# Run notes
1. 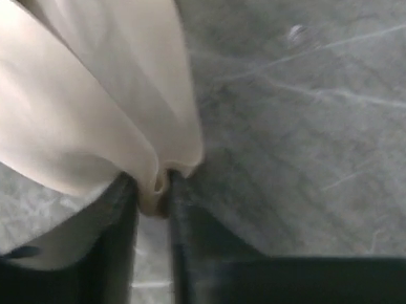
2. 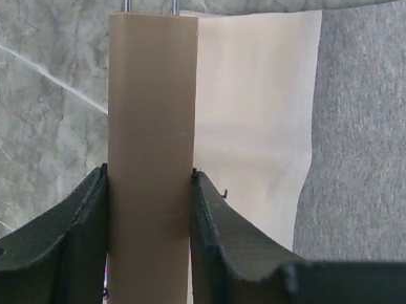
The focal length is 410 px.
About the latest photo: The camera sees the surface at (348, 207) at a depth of 214 millimeters.
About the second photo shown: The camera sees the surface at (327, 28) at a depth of 211 millimeters.
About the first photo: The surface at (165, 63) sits 140 millimeters from the camera.
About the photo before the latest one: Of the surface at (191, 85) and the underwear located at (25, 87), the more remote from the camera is the surface at (191, 85).
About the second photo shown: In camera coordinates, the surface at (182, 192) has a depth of 120 millimeters.
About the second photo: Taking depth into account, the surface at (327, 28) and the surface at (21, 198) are 182 millimeters apart.
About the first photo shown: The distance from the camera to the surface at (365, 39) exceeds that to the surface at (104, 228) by 34 millimeters.
